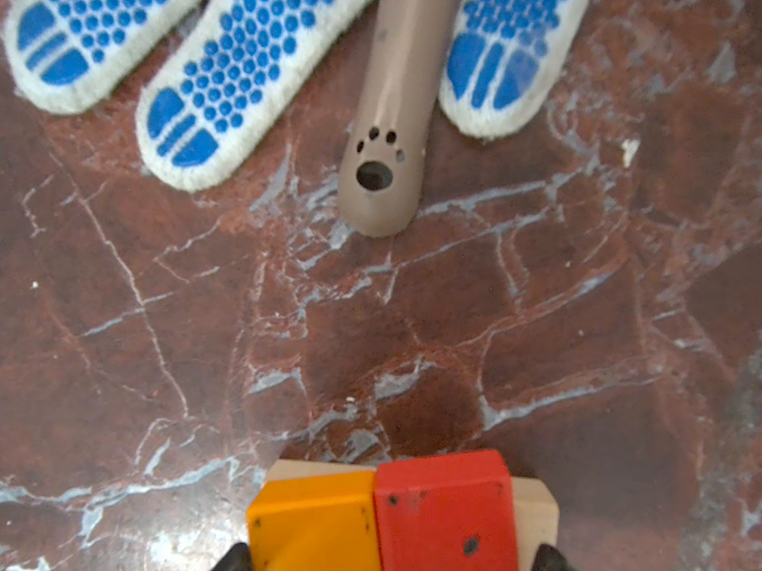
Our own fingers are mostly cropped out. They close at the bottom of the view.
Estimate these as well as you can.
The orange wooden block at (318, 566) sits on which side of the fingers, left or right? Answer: left
